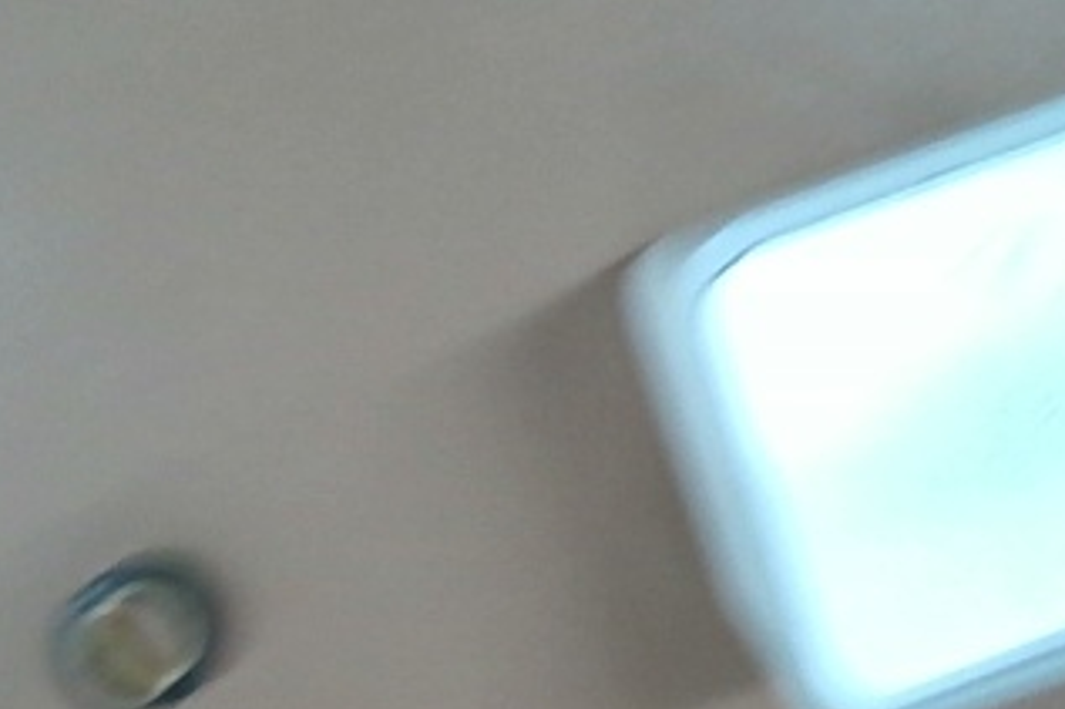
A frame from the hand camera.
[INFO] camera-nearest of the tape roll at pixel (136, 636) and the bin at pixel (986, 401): the bin
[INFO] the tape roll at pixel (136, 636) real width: 2.7 in
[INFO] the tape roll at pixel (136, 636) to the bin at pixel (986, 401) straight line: 11.7 in
